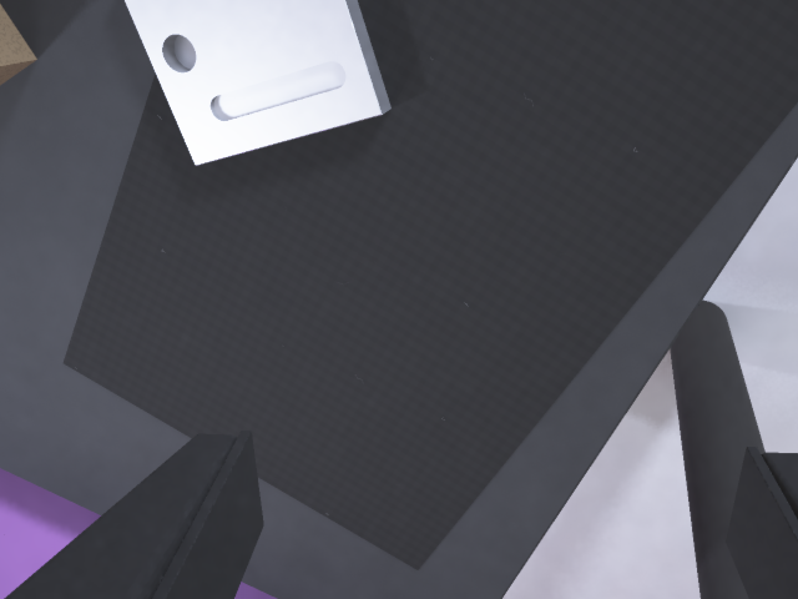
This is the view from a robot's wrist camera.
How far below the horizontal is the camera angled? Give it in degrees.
About 60 degrees
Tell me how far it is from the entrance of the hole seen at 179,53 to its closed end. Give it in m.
About 0.011 metres
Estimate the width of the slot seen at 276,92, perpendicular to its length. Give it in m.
About 0.014 metres
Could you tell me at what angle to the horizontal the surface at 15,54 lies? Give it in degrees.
About 90 degrees
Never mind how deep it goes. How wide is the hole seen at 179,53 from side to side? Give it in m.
About 0.019 metres
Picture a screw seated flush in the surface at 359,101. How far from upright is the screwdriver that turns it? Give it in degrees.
About 0 degrees
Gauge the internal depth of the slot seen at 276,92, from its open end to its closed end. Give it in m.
About 0.004 metres
